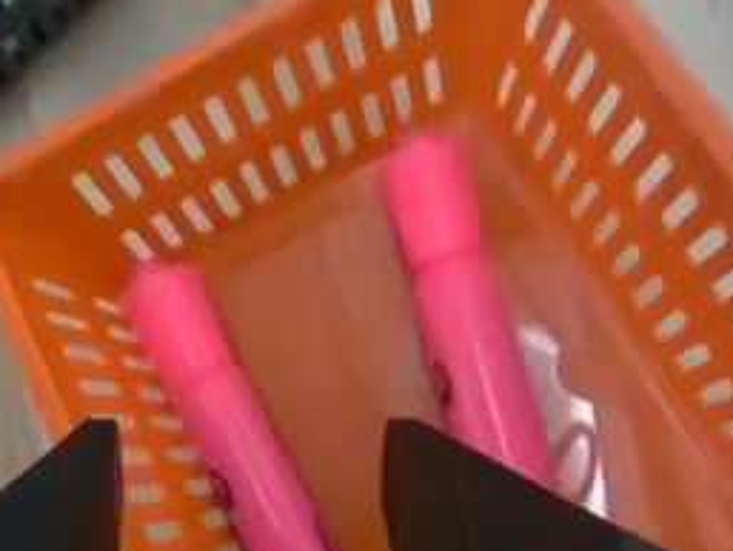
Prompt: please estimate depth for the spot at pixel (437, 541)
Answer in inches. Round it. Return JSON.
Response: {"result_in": 4}

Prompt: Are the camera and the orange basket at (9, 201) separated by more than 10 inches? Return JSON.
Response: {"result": false}

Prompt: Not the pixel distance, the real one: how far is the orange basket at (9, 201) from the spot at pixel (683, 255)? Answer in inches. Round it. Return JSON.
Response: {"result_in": 5}

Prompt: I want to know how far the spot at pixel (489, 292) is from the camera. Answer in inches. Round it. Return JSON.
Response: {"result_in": 7}

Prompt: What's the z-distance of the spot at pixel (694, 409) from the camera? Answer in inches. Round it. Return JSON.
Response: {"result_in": 7}

